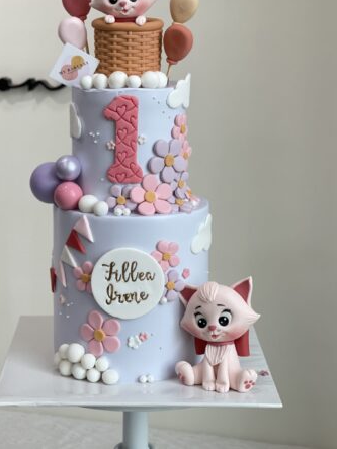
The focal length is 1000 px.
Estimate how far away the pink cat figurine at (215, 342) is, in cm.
110.6
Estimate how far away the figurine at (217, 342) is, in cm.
110.6
